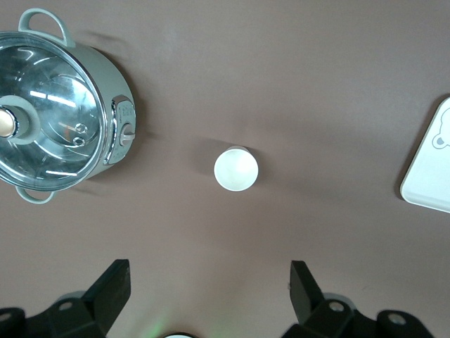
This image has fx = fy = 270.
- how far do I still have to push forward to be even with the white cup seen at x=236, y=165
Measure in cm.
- ~32.3 centimeters
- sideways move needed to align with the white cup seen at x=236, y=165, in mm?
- right 26 millimeters
